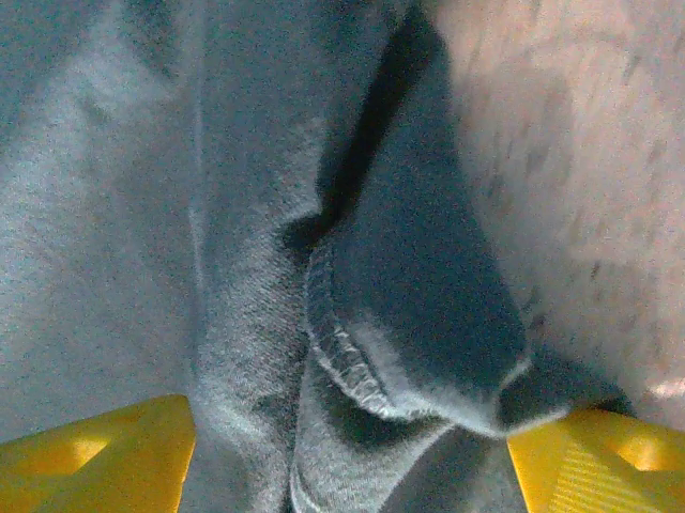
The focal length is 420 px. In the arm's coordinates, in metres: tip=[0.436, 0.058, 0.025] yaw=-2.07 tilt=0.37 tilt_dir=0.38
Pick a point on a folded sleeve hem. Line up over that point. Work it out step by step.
Folded sleeve hem: pixel (428, 310)
Where the gripper would land: (350, 416)
Offset right in the image ≈ 0.017 m
Offset up in the image ≈ 0.026 m
Image right, in the arm's axes = (cos(yaw), sin(yaw)) = (cos(-2.07), sin(-2.07)) = (-0.479, -0.878)
Image up, in the arm's axes = (-sin(yaw), cos(yaw)) = (0.878, -0.479)
Move = offset right · image right + offset up · image up = 0.017 · (-0.479, -0.878) + 0.026 · (0.878, -0.479) = (0.015, -0.027) m
Target = tip + move = (0.436, 0.058) + (0.015, -0.027) = (0.451, 0.031) m
Distance to move = √(0.015² + (-0.027)²) = 0.031 m
Lined up to begin with (within 0.02 m)? 0.031 ≥ 0.02, so no
